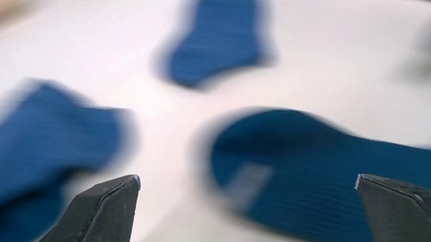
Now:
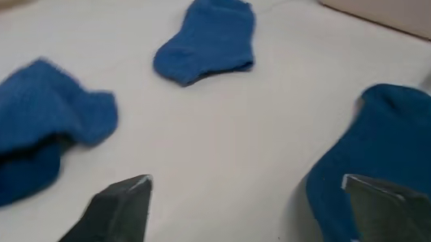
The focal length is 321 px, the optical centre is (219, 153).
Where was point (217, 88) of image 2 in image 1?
[232, 90]
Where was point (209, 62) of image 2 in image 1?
[220, 60]
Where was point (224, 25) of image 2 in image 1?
[233, 16]
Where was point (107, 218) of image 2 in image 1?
on the gripper
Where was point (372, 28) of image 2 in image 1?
out of view
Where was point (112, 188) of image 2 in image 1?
on the gripper
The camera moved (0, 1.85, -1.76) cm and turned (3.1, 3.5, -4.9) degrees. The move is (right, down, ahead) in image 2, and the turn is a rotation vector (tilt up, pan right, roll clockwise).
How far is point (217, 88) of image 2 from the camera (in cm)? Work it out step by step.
In image 1: (232, 90)
Lens distortion: small
Without the rotation = (232, 90) rotated by (-3.1, -3.5, 4.9) degrees = (217, 108)
Parallax in y = 108 − 88 = 20 px
Pixels from centre = 108 − 153 = -45 px
Depth = (focal length × move down − pixels from centre × move ahead) ÷ parallax = (321 × 1.85 − (-45) × (-1.76)) ÷ 20 = (593.85 − 79.2) ÷ 20 = 514.65 ÷ 20 = 25.7 cm
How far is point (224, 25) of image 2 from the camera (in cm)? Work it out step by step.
In image 1: (233, 16)
Lens distortion: small
Without the rotation = (233, 16) rotated by (-3.1, -3.5, 4.9) degrees = (224, 37)
Parallax in y = 37 − 25 = 12 px
Pixels from centre = 37 − 153 = -116 px
Depth = (focal length × move down − pixels from centre × move ahead) ÷ parallax = (321 × 1.85 − (-116) × (-1.76)) ÷ 12 = (593.85 − 204.16) ÷ 12 = 389.69 ÷ 12 = 32.5 cm
